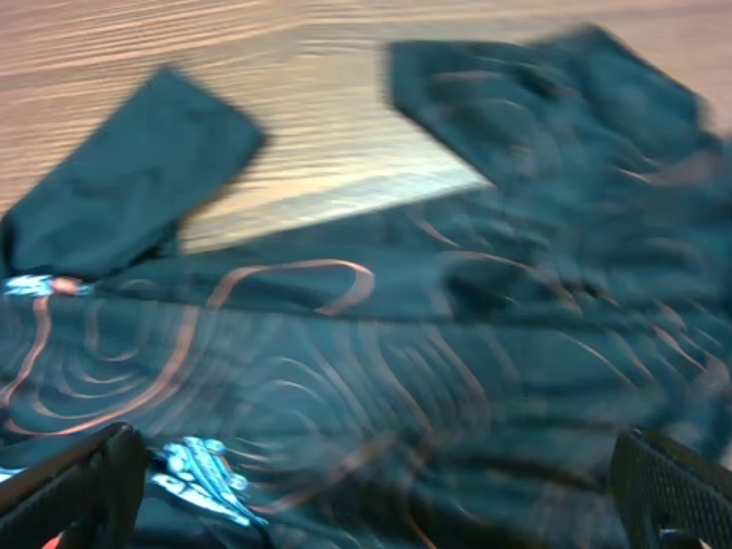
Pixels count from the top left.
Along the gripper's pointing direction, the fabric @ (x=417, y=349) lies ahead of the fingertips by 16.4 cm.
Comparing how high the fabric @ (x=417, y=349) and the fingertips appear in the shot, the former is higher.
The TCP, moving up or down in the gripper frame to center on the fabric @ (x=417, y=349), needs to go 8.6 cm down.
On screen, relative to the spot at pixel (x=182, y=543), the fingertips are higher.
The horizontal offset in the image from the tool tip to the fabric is 2.2 cm right.
